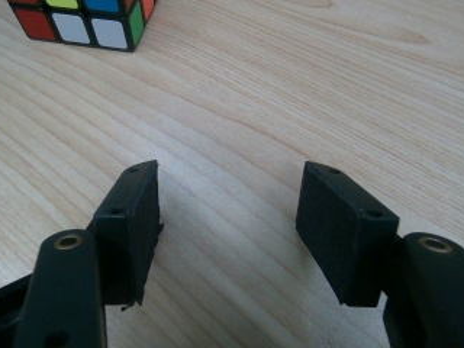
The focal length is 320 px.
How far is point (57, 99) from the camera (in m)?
0.137
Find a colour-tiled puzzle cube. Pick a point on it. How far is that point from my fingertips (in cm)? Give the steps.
Where the fingertips would meet: at (223, 192), depth ~ 11.2 cm
Colour-tiled puzzle cube: at (94, 23), depth ~ 13.9 cm
Forward = object depth - fingertip depth = 13.9 - 11.2 = 2.7 cm
Right of the fingertips ~ -5.5 cm
Down from the fingertips ~ -7.3 cm
Distance = sqrt(forward**2 + right**2 + down**2) = sqrt(2.7**2 + (-5.5)**2 + (-7.3)**2) = 9.5 cm
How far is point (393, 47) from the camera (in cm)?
15.2
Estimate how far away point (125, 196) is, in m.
0.073
